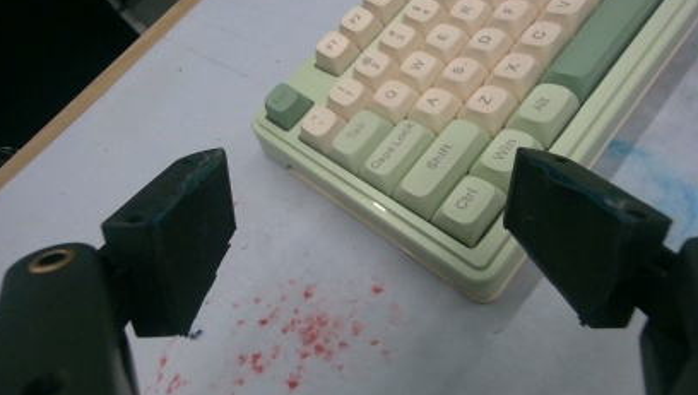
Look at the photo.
[INFO] point (409, 197)-point (426, 19) closer to camera: point (409, 197)
[INFO] point (580, 214) / point (144, 341) distance (inches): 7.8
[INFO] viewer distance to point (349, 94) (inches): 6.6
[INFO] depth to point (402, 380) (inches): 5.3
[INFO] nearer to lens (point (580, 214) / point (144, 341)): point (580, 214)
[INFO] point (575, 38) depth (from camera) (inches): 5.7
